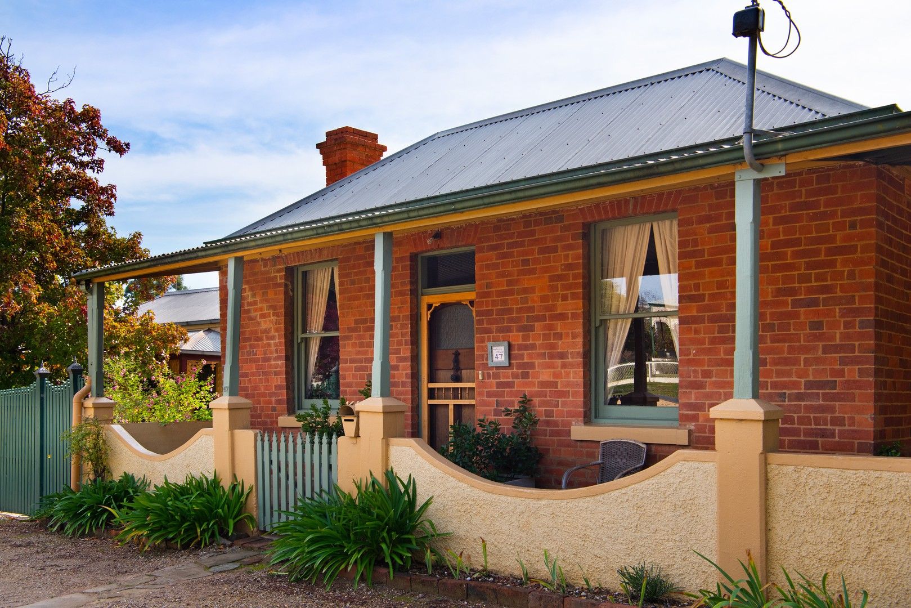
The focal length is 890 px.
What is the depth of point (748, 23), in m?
5.422
